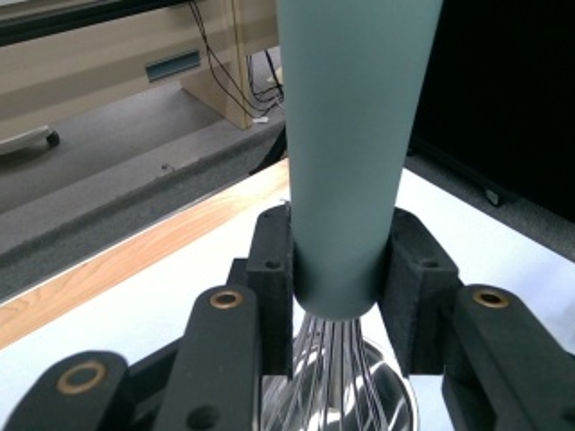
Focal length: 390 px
- point <15, 399> depth from viewpoint: 0.35 m
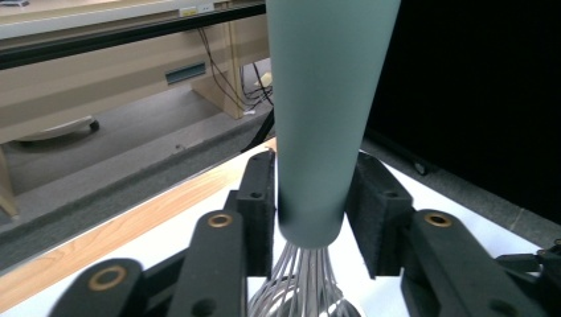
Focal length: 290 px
- point <252, 237> depth from viewpoint: 0.08 m
